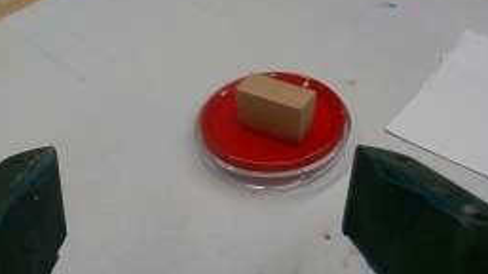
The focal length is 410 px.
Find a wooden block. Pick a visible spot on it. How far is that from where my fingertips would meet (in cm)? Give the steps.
Where the fingertips would meet: pixel (202, 182), depth ≈ 10.8 cm
Wooden block: pixel (274, 103), depth ≈ 19.2 cm
Forward = object depth - fingertip depth = 19.2 - 10.8 = 8.4 cm
Right of the fingertips ≈ 3.7 cm
Down from the fingertips ≈ -4.0 cm
Straight-line distance = √(forward² + right² + down²) = √(8.4² + 3.7² + (-4.0)²) = 10.0 cm
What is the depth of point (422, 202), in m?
0.083
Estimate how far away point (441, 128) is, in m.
0.214
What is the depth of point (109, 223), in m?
0.207
